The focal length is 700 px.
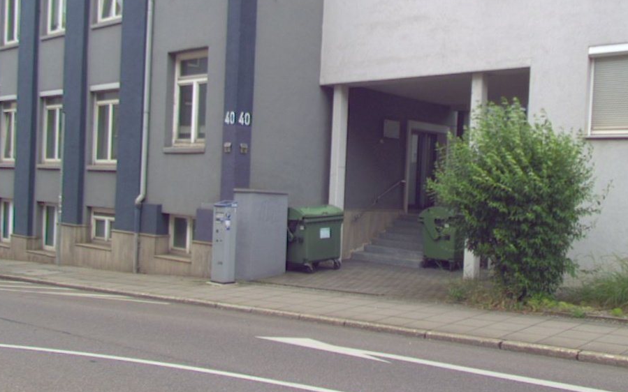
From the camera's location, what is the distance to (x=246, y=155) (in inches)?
601

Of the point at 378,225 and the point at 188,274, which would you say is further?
the point at 378,225

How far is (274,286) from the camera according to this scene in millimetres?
14134

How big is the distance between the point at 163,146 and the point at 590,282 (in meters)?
10.2

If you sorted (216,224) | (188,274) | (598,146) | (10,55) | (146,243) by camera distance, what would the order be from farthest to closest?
(10,55) → (146,243) → (188,274) → (216,224) → (598,146)

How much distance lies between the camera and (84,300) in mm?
13010

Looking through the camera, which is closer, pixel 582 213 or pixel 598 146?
pixel 582 213

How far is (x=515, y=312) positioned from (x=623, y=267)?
116 inches

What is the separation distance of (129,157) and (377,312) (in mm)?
9475

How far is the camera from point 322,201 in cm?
1723

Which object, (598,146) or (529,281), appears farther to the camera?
(598,146)

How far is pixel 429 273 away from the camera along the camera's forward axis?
15.7 metres

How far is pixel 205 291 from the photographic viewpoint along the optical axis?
1385cm

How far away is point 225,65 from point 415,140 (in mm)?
7583

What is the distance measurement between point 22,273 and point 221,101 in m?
7.50

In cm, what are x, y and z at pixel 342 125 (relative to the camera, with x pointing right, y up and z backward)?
(69, 165, -1685)

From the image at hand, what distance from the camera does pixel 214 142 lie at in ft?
51.7

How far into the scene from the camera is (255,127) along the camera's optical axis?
51.3 ft

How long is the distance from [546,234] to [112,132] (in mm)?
12755

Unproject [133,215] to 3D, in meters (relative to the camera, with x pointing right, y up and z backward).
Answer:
(-4.52, -0.48, -17.66)

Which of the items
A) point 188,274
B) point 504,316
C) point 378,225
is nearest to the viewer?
point 504,316

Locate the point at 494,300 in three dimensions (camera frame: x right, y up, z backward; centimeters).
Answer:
(284, -159, -1083)

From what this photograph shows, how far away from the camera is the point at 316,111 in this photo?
17.0m
